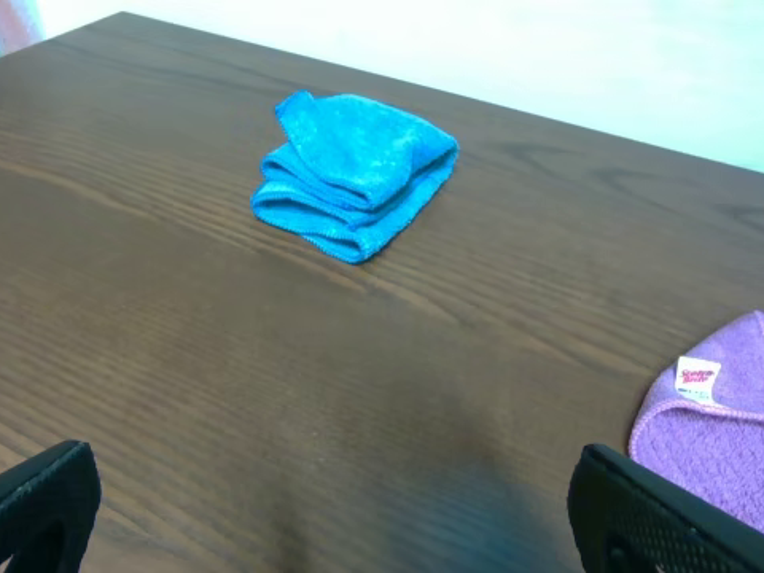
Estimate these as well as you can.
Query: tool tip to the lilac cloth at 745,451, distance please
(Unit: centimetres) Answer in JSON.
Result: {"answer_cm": 29.1}
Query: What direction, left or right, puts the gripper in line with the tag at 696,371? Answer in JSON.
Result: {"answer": "right"}
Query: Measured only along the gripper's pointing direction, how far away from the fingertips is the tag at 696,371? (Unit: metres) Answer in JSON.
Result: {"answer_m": 0.178}
